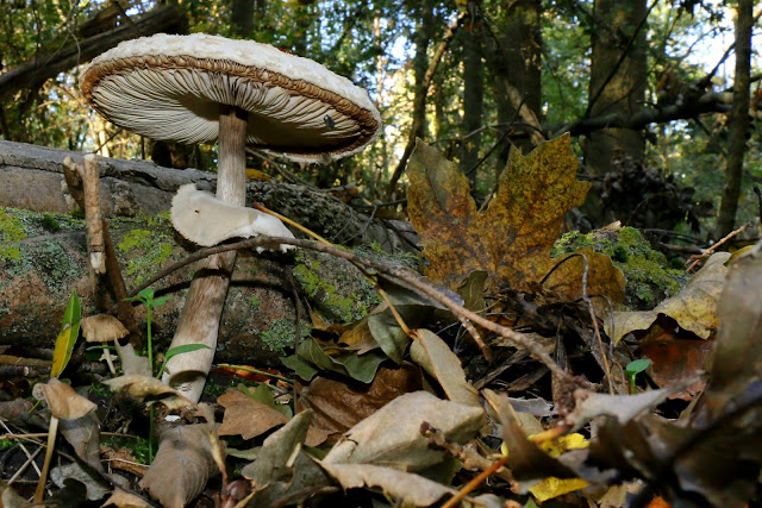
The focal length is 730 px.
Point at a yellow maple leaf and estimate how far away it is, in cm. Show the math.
Position in the image: (503, 221)
Edge pixels: (407, 195), (622, 276)
Size in the image = sqrt((622 - 407)**2 + (276 - 195)**2) = 230 px
Real size ~ 11.0 cm
Distance from the camera = focal length * real size / size in the image = 730 * 11.0 / 230 = 34.9 cm
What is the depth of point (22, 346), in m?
0.360
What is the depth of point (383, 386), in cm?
31.3
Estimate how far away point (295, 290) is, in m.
0.402
